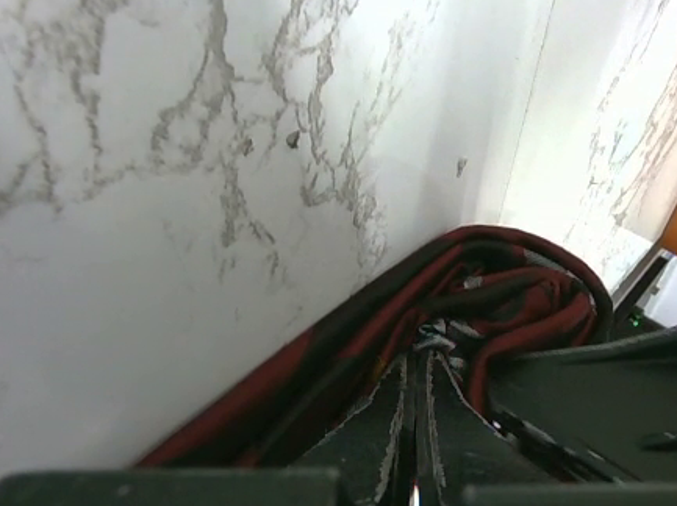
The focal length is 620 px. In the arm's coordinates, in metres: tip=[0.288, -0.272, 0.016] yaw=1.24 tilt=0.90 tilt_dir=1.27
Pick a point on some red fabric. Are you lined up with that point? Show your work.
Red fabric: at (526, 305)
Where the gripper would land if it went straight down: (380, 338)
Error right in the picture ≈ 0.026 m
Error up in the picture ≈ 0.008 m
Picture right, in the arm's axes = (cos(yaw), sin(yaw)) = (cos(1.24), sin(1.24)) = (0.325, 0.946)
Picture up, in the arm's axes = (-sin(yaw), cos(yaw)) = (-0.946, 0.325)
Move = error right × picture right + error up × picture up = 0.026 × (0.325, 0.946) + 0.008 × (-0.946, 0.325) = (0.001, 0.027) m
Target = tip + move = (0.288, -0.272) + (0.001, 0.027) = (0.289, -0.245) m
Distance to move = √(0.001² + 0.027²) = 0.027 m
Lined up (within 0.02 m)? 0.027 ≥ 0.02, so no
